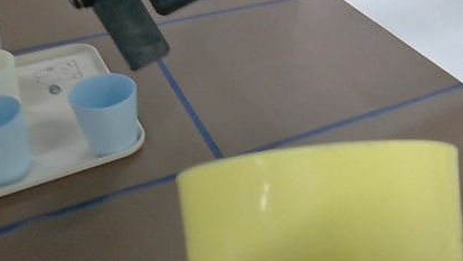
<question>how wide would u say the pale blue cup at pixel (103, 100) is
(Unit: centimeters) Reply in plain English.</question>
<answer>About 7 cm across.</answer>
<question>What's the depth to the pale blue cup at pixel (103, 100) (centimeters)? Reply in plain English.</question>
<answer>It's about 63 cm away.</answer>
